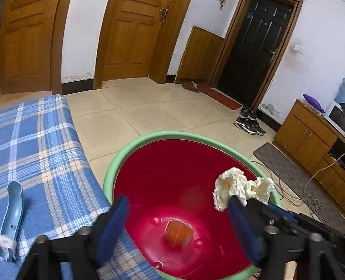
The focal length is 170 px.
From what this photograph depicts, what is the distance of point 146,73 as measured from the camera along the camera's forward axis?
2208 mm

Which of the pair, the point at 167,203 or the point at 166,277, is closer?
the point at 166,277

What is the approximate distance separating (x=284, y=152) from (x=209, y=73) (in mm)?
1741

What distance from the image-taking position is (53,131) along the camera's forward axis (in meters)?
0.194

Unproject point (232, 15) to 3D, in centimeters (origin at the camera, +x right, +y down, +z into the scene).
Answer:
(91.3, -203.1, 198.0)

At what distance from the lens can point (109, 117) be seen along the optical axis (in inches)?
48.78

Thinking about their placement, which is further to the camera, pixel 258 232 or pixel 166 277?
pixel 166 277

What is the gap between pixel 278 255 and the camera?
0.154 ft

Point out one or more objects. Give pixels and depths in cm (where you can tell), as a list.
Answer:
- orange box [178, 233]: 34.0 cm
- blue plaid cloth [33, 142]
- blue scoop [12, 218]
- paper wad [242, 188]: 14.5 cm

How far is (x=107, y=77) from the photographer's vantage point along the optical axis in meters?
1.824

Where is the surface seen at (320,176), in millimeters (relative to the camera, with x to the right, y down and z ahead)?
(1522, 339, 1162)

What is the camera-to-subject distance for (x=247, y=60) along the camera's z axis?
2195 millimetres

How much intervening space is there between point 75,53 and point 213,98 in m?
1.806

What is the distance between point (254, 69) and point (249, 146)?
4.760 ft

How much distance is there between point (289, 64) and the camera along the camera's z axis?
1623 millimetres

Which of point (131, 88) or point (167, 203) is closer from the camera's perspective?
point (167, 203)

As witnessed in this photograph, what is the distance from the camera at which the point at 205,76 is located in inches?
101.85

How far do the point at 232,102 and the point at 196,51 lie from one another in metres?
0.927
